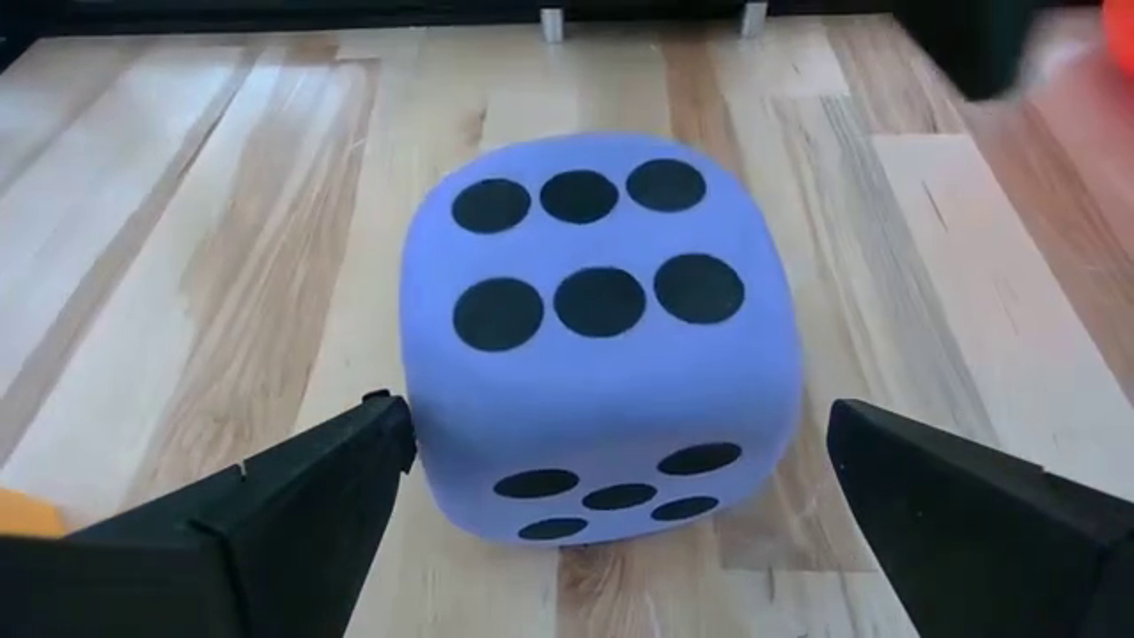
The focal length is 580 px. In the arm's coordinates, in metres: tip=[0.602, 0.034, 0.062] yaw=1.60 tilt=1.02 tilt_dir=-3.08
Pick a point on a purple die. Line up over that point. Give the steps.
Purple die: at (605, 365)
Going straight down, the gripper lands at: (624, 419)
Gap right in the image ~ -0.003 m
Gap up in the image ~ 0.001 m
Image right, in the arm's axes = (cos(yaw), sin(yaw)) = (cos(1.60), sin(1.60)) = (-0.029, 1.000)
Image up, in the arm's axes = (-sin(yaw), cos(yaw)) = (-1.000, -0.029)
Move = gap right * image right + gap up * image up = -0.003 * (-0.029, 1.000) + 0.001 * (-1.000, -0.029) = (-0.001, -0.003) m
Goal = tip + move = (0.602, 0.034) + (-0.001, -0.003) = (0.601, 0.031) m
Length of the move = sqrt((-0.001)**2 + (-0.003)**2) = 0.003 m
Lined up before the move (within 0.02 m)? 0.003 < 0.02, so yes
